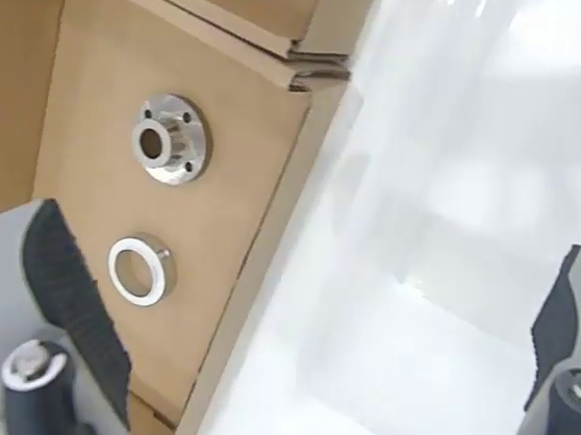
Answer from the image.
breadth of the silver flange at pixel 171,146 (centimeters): 4.6
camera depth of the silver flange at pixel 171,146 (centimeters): 29.1
